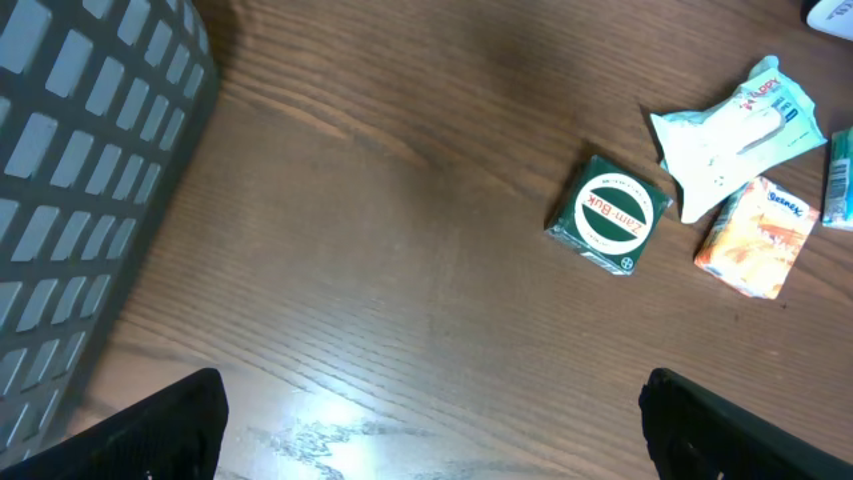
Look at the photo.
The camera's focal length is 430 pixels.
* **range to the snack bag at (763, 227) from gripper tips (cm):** 31.2
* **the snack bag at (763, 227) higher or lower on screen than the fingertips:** higher
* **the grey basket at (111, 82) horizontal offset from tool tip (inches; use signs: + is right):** -5.7
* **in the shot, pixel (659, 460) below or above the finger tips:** below
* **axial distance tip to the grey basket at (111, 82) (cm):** 13.7
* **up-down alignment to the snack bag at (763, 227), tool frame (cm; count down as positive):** 5.0
